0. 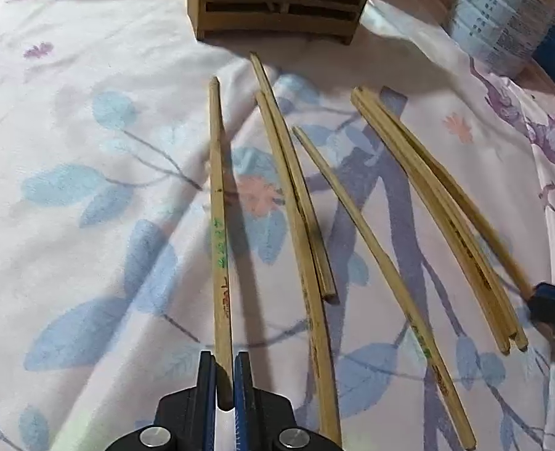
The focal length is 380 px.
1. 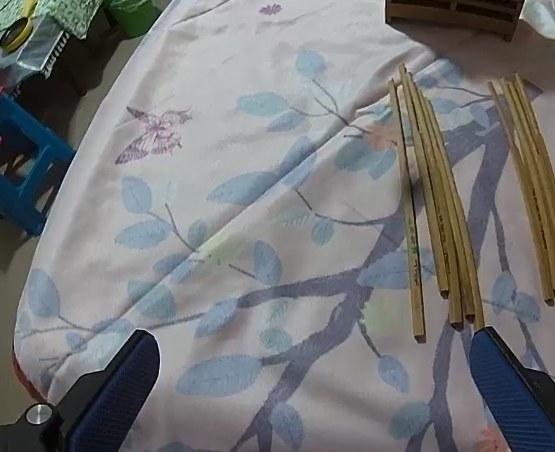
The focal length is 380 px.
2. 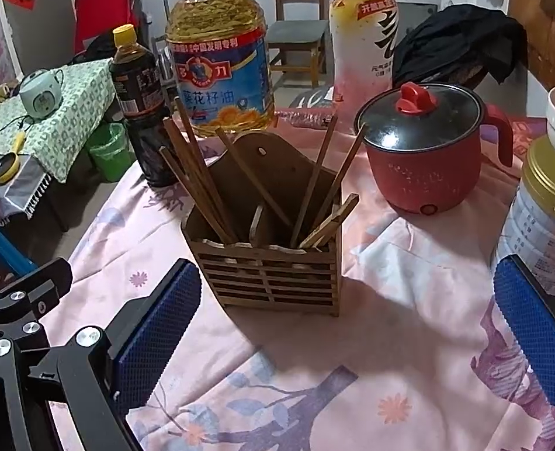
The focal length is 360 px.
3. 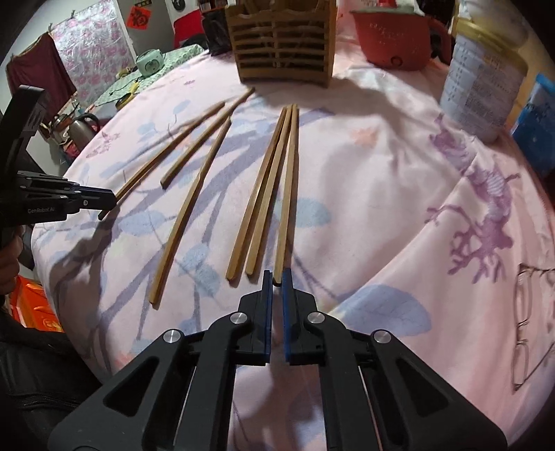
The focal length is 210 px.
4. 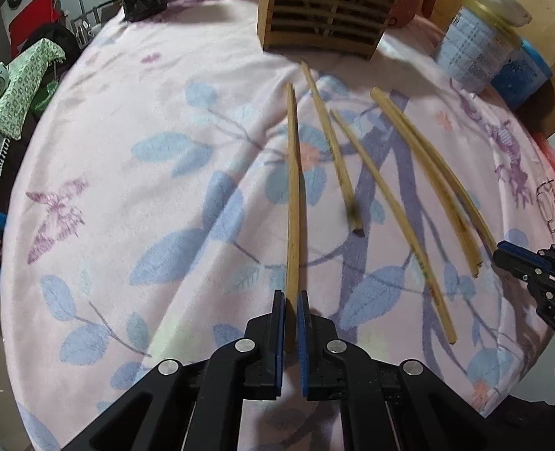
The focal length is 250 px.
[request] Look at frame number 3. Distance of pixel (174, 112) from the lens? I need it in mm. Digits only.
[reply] 261
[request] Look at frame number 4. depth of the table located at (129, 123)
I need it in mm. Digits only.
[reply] 164
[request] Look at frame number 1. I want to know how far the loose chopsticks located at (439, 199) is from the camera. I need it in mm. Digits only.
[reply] 251
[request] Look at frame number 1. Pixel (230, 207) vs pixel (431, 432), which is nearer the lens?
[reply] pixel (431, 432)
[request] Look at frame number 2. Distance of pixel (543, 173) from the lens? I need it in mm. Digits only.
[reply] 260
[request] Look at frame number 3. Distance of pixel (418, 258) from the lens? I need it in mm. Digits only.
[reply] 129
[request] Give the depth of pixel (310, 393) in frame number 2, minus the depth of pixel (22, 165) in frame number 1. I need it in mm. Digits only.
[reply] -1097
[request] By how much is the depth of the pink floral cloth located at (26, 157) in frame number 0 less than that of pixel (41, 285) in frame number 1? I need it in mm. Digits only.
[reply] 84
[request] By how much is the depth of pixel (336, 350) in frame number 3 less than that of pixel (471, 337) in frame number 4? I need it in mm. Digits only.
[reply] 72
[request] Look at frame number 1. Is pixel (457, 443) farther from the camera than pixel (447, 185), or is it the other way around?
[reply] pixel (447, 185)
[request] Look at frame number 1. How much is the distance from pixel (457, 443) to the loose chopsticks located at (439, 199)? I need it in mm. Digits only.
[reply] 164
